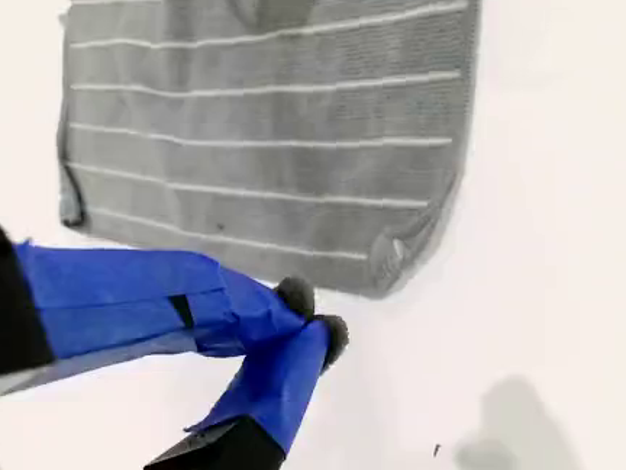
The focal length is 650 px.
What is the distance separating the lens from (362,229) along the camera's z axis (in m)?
0.282

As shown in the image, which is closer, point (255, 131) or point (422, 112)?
point (422, 112)

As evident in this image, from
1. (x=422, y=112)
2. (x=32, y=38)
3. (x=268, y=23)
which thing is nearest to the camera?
(x=422, y=112)

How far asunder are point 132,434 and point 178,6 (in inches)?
9.42

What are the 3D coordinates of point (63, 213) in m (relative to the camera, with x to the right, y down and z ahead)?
(-0.167, -0.014, 0.457)

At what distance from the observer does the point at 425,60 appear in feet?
0.870

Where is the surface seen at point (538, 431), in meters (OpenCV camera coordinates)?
(0.081, 0.071, 0.229)

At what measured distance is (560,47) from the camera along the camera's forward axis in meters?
0.228

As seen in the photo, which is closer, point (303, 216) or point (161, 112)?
point (303, 216)

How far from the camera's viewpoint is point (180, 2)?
1.229ft

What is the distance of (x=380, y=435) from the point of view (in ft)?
0.895

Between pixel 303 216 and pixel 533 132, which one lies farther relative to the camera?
pixel 303 216

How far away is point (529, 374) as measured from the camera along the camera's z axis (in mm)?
232

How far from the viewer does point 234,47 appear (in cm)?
34.5

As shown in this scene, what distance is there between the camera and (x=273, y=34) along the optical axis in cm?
32.5

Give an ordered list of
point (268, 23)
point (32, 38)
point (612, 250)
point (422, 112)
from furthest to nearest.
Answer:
point (32, 38), point (268, 23), point (422, 112), point (612, 250)

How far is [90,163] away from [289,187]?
0.610ft

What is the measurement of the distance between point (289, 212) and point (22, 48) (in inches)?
11.46

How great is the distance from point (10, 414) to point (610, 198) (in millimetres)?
424

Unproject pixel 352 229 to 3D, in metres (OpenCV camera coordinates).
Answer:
(0.017, -0.002, 0.287)

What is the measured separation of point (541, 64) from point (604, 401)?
4.73 inches

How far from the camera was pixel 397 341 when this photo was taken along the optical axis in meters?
0.269

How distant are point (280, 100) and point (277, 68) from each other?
16 mm
